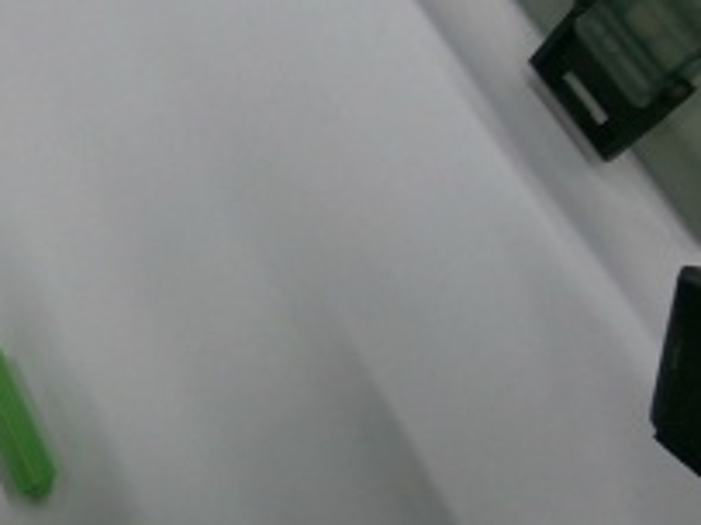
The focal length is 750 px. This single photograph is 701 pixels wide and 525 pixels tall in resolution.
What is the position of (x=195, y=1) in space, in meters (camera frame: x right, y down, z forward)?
(-0.034, -0.057, 0.158)

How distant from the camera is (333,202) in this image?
0.148m

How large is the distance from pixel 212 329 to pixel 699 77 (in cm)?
9.6

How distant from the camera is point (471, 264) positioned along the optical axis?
0.151 metres

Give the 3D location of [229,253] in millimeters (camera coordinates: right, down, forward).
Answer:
(-23, -2, 139)

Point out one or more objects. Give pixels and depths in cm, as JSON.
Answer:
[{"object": "small green stick", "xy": [8, 423], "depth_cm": 11.6}]

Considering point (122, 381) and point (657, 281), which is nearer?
point (122, 381)

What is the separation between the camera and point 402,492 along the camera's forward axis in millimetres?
131

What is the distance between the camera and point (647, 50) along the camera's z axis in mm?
141

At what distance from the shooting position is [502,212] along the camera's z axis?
0.514ft

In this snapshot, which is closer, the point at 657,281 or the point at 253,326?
the point at 253,326

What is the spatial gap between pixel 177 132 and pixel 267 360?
0.049 m

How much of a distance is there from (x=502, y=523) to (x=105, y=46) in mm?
118

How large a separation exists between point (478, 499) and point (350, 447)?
0.023 meters

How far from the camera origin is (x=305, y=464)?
0.422 feet

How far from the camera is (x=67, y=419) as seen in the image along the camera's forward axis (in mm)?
122

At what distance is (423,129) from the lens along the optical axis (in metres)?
0.159
